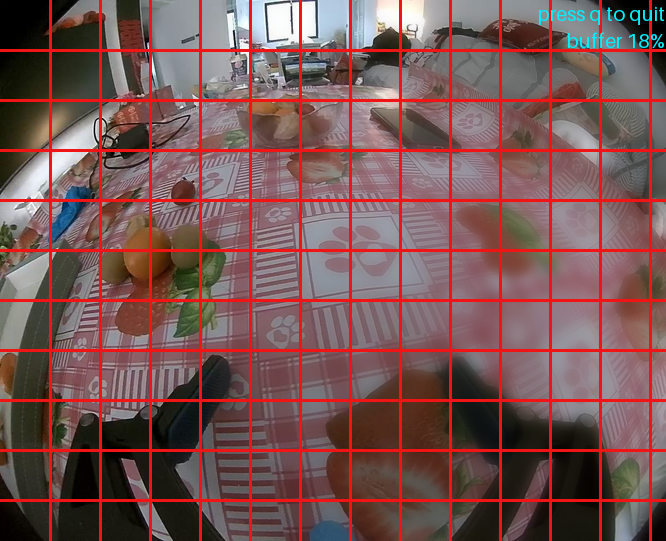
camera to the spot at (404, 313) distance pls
13.0 cm

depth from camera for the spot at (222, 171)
22.8 cm

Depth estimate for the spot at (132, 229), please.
14.5 cm

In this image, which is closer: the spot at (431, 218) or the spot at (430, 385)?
the spot at (430, 385)

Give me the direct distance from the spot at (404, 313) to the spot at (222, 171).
22.4 cm

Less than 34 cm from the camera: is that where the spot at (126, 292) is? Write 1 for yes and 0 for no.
1

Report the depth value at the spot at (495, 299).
13.6 cm

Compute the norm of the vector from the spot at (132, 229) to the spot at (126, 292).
4.7 cm

